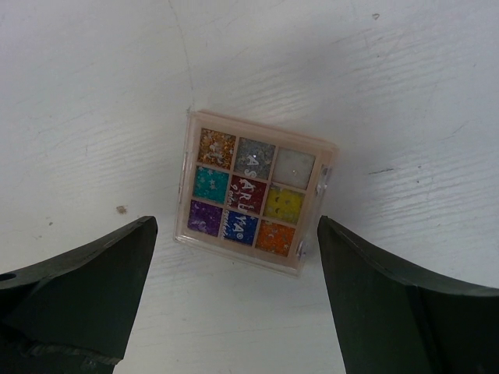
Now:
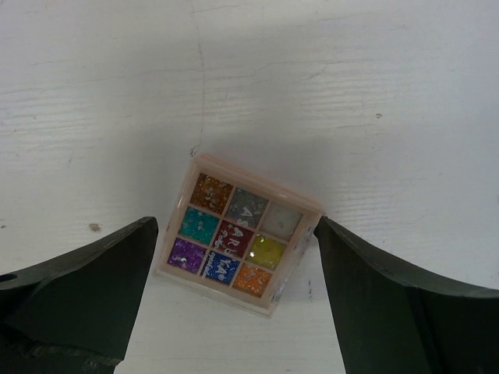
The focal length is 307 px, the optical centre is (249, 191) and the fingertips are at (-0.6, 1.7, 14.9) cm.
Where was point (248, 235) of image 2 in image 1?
[261, 188]
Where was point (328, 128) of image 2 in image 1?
[321, 48]
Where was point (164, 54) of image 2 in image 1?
[140, 20]
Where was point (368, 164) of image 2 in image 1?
[377, 78]
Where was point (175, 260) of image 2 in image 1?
[195, 224]
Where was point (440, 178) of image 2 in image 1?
[475, 71]
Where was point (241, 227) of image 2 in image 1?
[252, 180]
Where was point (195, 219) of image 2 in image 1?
[206, 178]
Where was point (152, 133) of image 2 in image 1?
[149, 103]
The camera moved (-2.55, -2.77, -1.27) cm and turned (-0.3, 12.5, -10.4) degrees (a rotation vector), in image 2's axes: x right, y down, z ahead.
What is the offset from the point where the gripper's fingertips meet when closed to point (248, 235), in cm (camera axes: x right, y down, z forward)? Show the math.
Match in image 1: (261, 188)
Lens distortion: small
Without the rotation = (261, 188) rotated by (0.3, -12.5, 10.4) degrees = (194, 182)
Disparity in x = 194 - 248 = -54 px
Pixels from centre = 194 - 249 = -55 px
Depth = (focal length * move right - pixels from centre * move ahead) / disparity = (307 * (-2.55) - (-55) * (-1.27)) / (-54) = (-782.85 - 69.85) / (-54) = -852.7 / (-54) = 15.8 cm
Right of the camera = (x - centre x) * depth / focal length = (248 - 249) * 15.8 / 307 = -0.1 cm
Down from the camera = (y - centre y) * depth / focal length = (235 - 191) * 15.8 / 307 = 2.3 cm
Offset = (right, down, depth) - fingertips = (-0.1, 2.3, 15.8) - (-0.6, 1.7, 14.9) = (0.5, 0.6, 0.9) cm
Would the fingertips close on that exact spot? maybe
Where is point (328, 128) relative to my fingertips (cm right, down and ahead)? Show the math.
Match in image 1: (321, 48)
Lens distortion: small
Without the rotation = (321, 48) rotated by (0.3, -12.5, 10.4) degrees = (277, 60)
Disparity in y = 60 - 128 = -68 px
Pixels from centre = 60 - 191 = -131 px
Depth = (focal length * move down - pixels from centre * move ahead) / disparity = (307 * (-2.77) - (-131) * (-1.27)) / (-68) = (-850.39 - 166.37) / (-68) = -1016.76 / (-68) = 15.0 cm
Right of the camera = (x - centre x) * depth / focal length = (328 - 249) * 15.0 / 307 = 3.9 cm
Down from the camera = (y - centre y) * depth / focal length = (128 - 191) * 15.0 / 307 = -3.1 cm
Offset = (right, down, depth) - fingertips = (3.9, -3.1, 15.0) - (-0.6, 1.7, 14.9) = (4.5, -4.8, 0.1) cm
Would the fingertips close on that exact spot? no
